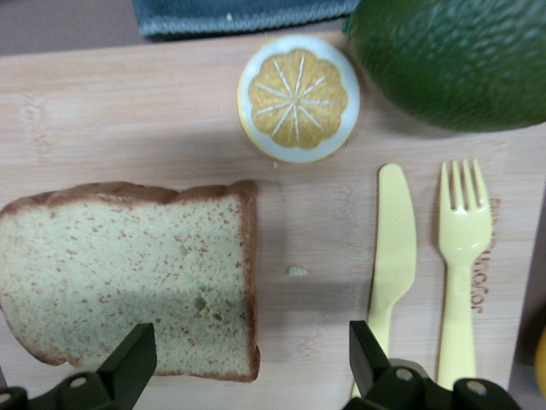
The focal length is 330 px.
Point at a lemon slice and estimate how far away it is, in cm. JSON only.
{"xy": [299, 93], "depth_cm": 15.6}
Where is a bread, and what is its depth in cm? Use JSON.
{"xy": [101, 260], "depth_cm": 17.2}
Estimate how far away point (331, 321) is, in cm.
19.6
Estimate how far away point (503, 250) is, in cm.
17.9
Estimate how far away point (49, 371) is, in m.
0.220
